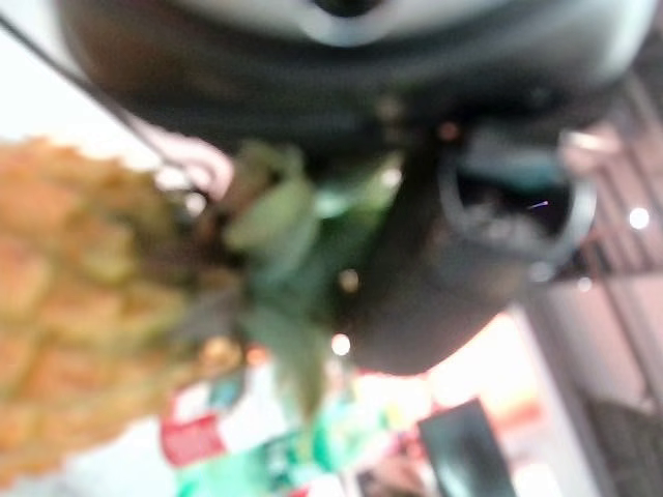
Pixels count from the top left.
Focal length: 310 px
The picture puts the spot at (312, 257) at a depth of 10 centimetres.
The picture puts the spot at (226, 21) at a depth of 5 centimetres.
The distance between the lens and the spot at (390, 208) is 7 centimetres.
